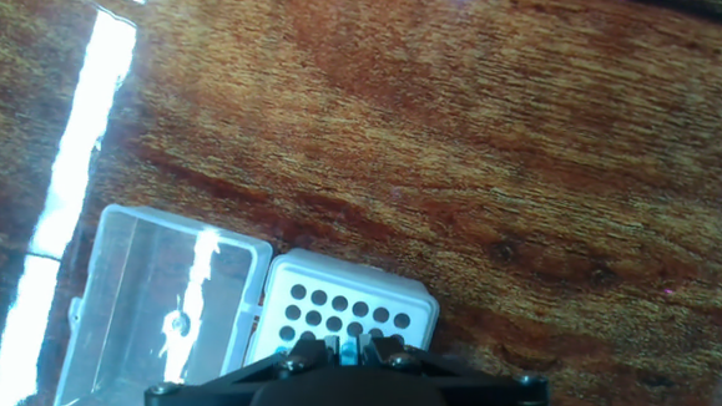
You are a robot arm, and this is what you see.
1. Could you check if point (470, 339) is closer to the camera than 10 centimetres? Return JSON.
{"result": false}
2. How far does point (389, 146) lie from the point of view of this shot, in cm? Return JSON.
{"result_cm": 32.9}
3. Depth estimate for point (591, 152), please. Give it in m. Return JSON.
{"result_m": 0.327}
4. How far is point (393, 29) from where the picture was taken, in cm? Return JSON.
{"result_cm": 32.5}
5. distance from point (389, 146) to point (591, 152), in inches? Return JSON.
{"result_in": 4.6}
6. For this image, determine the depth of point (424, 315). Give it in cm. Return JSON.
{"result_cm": 27.8}
